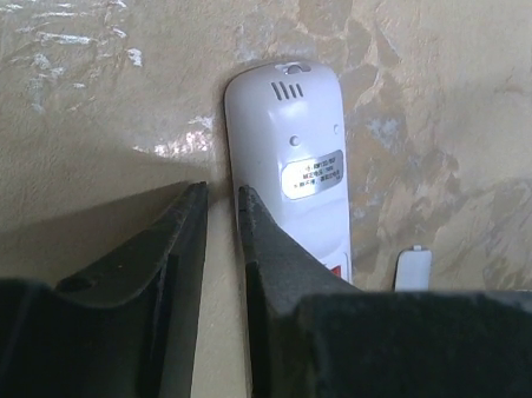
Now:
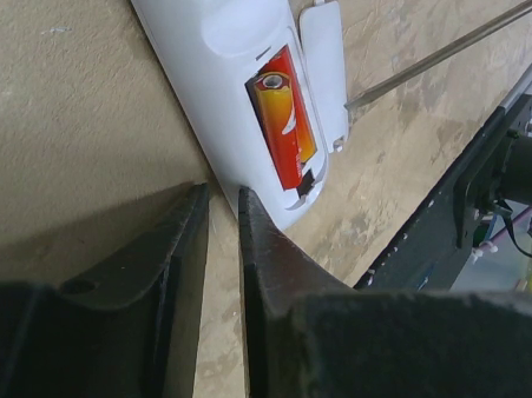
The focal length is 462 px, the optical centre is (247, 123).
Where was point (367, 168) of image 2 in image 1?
hidden
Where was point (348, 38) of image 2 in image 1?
[442, 265]
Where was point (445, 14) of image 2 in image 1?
out of view
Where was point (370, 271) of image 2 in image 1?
out of view
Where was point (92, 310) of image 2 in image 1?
on the gripper
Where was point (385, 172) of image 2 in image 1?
hidden
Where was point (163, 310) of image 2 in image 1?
on the gripper
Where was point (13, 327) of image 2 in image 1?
on the gripper
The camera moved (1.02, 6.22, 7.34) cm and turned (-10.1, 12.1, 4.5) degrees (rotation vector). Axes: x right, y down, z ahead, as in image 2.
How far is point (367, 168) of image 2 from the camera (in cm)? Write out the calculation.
Match in image 1: hidden, so can't triangulate
Depth by eye ≈ 24.6 cm
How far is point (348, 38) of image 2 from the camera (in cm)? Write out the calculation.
Match in image 1: (442, 265)
Lens distortion: small
With the camera's turn undone = (442, 265) rotated by (10.1, -12.1, -4.5) degrees = (337, 163)
Shift in y = 163 - 38 = 125 px
Pixels from centre = 163 - 123 = 40 px
Depth = (focal length · move down - pixels from centre · move ahead) / shift = (462 · 6.22 - 40 · 7.34) / 125 = (2873.64 - 293.6) / 125 = 2580.04 / 125 = 20.6 cm
